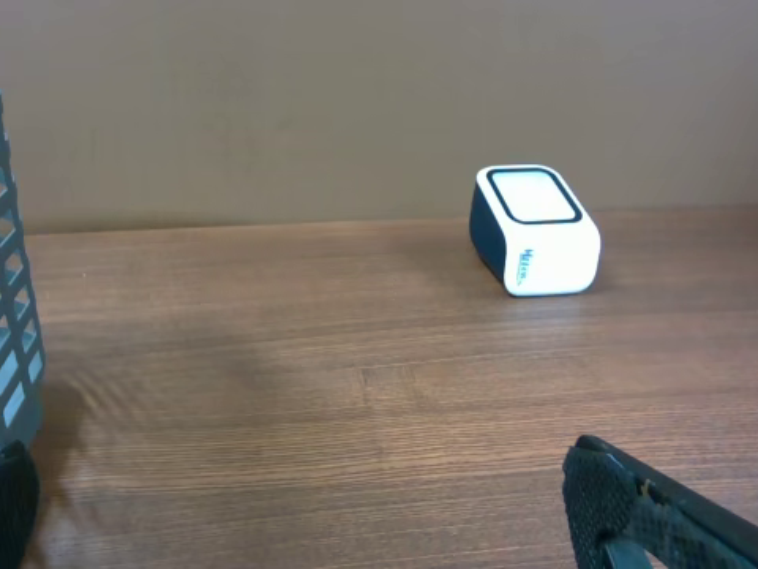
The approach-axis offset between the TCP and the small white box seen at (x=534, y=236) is 35.3 centimeters.
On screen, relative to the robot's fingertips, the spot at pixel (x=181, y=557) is lower.
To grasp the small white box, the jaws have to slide right.
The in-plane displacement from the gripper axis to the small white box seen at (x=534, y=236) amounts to 20.1 centimeters to the right and 8.7 centimeters down.
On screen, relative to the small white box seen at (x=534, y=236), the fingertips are lower.
